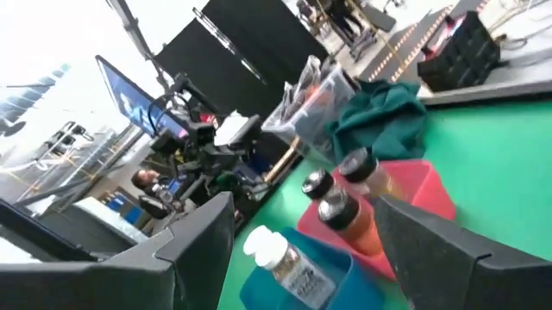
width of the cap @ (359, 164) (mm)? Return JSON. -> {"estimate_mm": 42}
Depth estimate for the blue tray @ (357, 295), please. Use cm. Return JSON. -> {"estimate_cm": 28.8}
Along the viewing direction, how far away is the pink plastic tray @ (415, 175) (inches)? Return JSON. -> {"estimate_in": 13.0}
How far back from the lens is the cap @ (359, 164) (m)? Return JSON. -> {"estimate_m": 0.337}
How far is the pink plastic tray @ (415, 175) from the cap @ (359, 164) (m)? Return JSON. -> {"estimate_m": 0.066}
